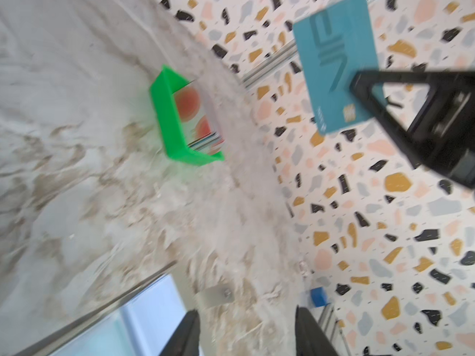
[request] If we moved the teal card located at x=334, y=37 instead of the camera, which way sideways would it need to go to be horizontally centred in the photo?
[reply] left
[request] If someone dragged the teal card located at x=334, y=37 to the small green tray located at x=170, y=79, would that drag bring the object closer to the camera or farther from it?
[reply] farther
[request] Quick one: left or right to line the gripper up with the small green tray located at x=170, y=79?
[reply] left
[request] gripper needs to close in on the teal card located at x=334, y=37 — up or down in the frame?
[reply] up
